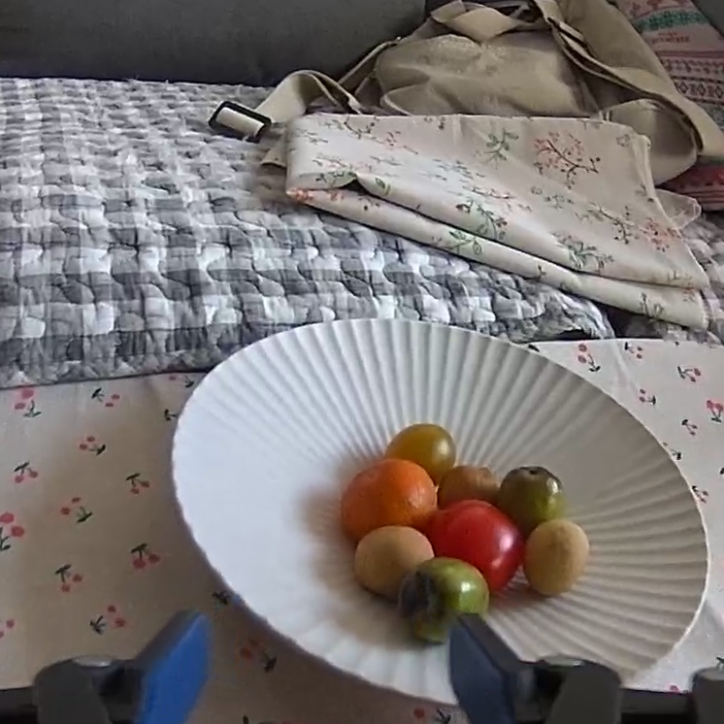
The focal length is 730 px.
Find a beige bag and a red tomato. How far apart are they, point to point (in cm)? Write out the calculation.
Beige bag: at (495, 68), depth ≈ 61.7 cm
Red tomato: at (477, 534), depth ≈ 25.9 cm
Offset in the image plane ≈ 42.0 cm
Depth offset = 61.7 - 25.9 = 35.8 cm
Straight-line distance = sqrt(offset in the image plane^2 + depth offset^2) = sqrt(42.0^2 + 35.8^2) = 55.2 cm
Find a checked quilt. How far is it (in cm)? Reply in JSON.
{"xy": [0, 243], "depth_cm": 33.6}
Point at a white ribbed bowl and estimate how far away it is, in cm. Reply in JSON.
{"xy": [281, 427], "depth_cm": 30.3}
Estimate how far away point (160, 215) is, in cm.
38.7
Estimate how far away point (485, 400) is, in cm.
34.2
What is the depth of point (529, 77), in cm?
60.6
